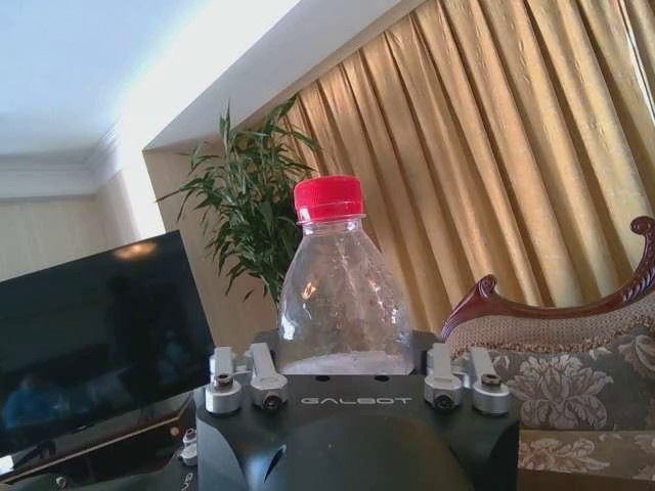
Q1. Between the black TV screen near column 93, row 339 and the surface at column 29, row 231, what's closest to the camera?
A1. The black TV screen near column 93, row 339.

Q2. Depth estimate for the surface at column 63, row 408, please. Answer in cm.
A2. Approx. 212.4 cm.

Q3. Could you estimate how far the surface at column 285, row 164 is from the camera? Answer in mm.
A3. Approx. 2308 mm.

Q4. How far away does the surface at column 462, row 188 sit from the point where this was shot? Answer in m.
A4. Approx. 2.214 m.

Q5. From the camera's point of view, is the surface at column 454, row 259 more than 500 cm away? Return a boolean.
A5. False

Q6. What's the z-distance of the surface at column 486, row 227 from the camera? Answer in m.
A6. Approx. 2.167 m.

